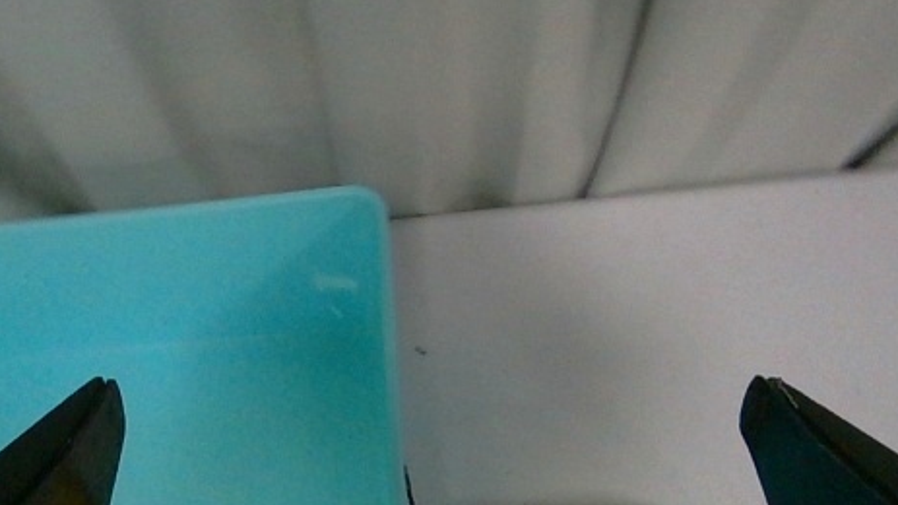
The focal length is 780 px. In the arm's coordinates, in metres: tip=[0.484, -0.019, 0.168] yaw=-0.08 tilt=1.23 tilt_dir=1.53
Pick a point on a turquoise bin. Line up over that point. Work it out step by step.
Turquoise bin: pixel (239, 315)
Spot straight below the gripper: below the image
Offset right in the image ≈ -0.081 m
Offset up in the image ≈ 0.151 m
Image right, in the arm's axes = (cos(yaw), sin(yaw)) = (cos(-0.08), sin(-0.08)) = (0.997, -0.080)
Image up, in the arm's axes = (-sin(yaw), cos(yaw)) = (0.080, 0.997)
Move = offset right × image right + offset up × image up = -0.081 × (0.997, -0.080) + 0.151 × (0.080, 0.997) = (-0.069, 0.157) m
Target = tip + move = (0.484, -0.019) + (-0.069, 0.157) = (0.415, 0.138) m
Length of the move = √((-0.069)² + 0.157²) = 0.171 m
Already lined up (within 0.02 m)? 0.171 ≥ 0.02, so no
